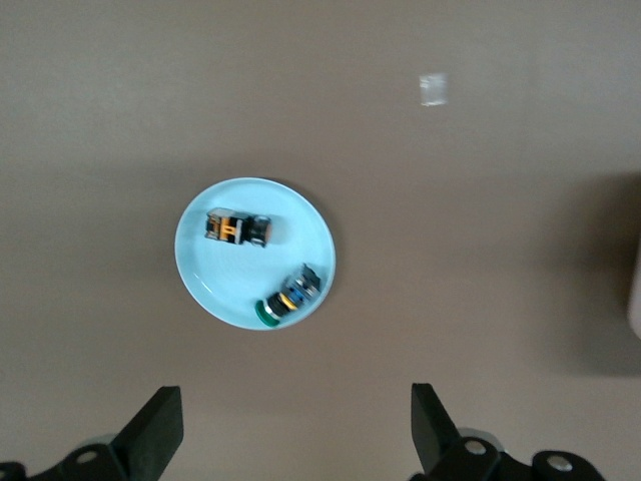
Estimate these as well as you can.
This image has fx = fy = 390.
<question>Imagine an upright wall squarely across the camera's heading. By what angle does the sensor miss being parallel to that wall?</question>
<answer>Approx. 72°.</answer>
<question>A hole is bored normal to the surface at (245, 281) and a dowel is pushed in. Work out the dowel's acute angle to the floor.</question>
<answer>Approx. 89°.</answer>
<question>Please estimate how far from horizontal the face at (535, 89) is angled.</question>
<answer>Approx. 0°.</answer>
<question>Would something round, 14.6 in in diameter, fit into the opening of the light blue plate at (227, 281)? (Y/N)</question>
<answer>N.</answer>
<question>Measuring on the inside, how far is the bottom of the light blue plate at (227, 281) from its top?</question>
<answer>Approx. 0.6 in.</answer>
